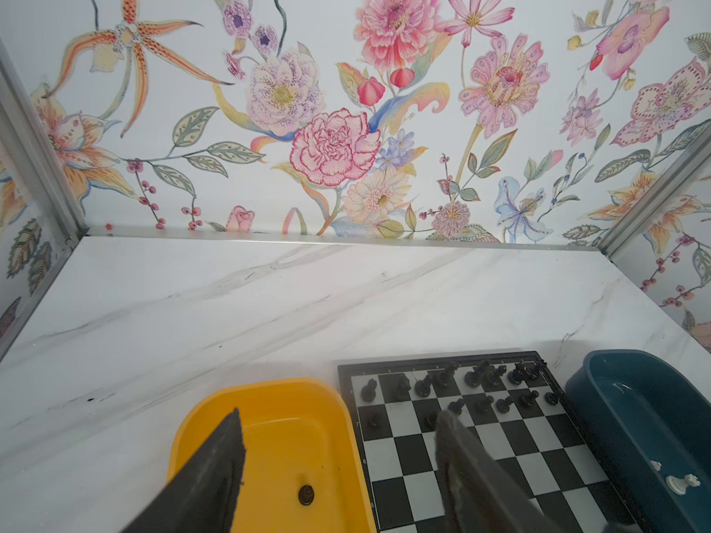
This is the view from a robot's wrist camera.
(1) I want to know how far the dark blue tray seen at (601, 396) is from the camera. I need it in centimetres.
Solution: ~39.3 centimetres
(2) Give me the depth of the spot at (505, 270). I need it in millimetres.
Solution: ~647 millimetres
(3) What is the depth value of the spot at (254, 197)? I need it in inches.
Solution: ~21.5 inches
